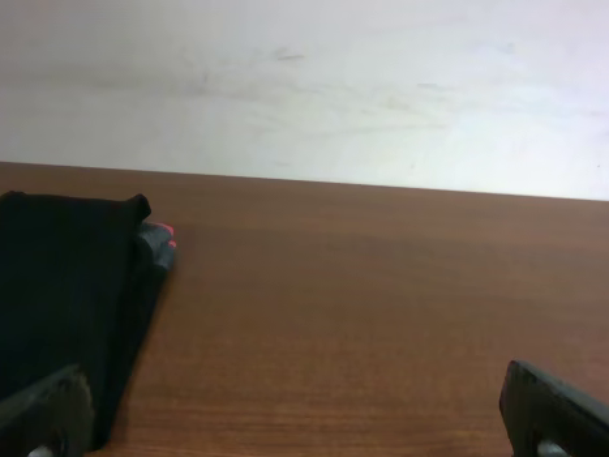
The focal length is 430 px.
Operator check: the black fabric at pixel (33, 300) left or right of TCP? Format: JSON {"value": "left"}
How much reach is still needed along the approach axis to get level with the black fabric at pixel (33, 300)? Use cm. Format: JSON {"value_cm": 18.9}
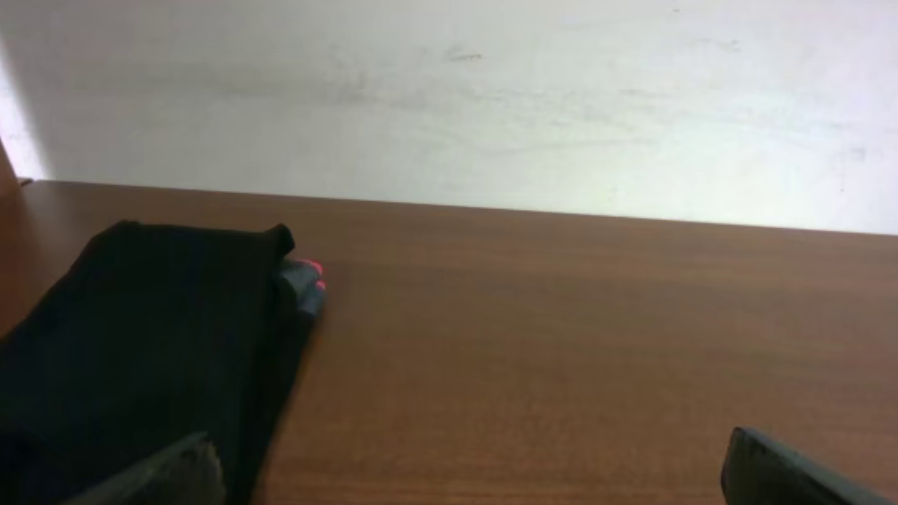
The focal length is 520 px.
Operator check: the black fabric at pixel (147, 359) left or right of TCP? Format: JSON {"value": "left"}
How much reach is still needed along the approach axis to get level with the black fabric at pixel (147, 359)? Use cm. Format: JSON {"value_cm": 18.6}
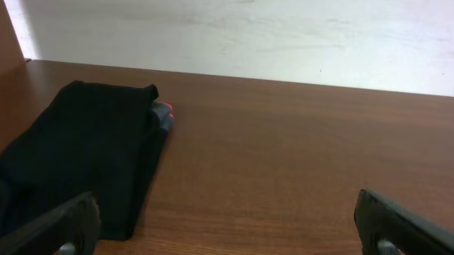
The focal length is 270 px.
Operator check: the black fabric at pixel (88, 147) left or right of TCP? Format: JSON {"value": "left"}
How much reach is still needed along the approach axis to get level with the black fabric at pixel (88, 147)? Use cm. Format: JSON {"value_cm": 19.9}
